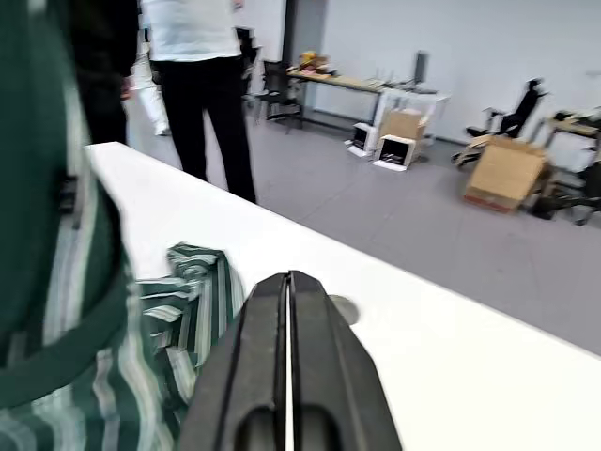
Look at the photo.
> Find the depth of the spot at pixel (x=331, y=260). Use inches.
About 16.1 inches.
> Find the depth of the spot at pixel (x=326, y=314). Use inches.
About 2.8 inches.
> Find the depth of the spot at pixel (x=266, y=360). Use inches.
About 2.4 inches.
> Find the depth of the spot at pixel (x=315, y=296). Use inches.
About 3.1 inches.
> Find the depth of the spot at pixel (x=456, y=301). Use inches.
About 14.4 inches.
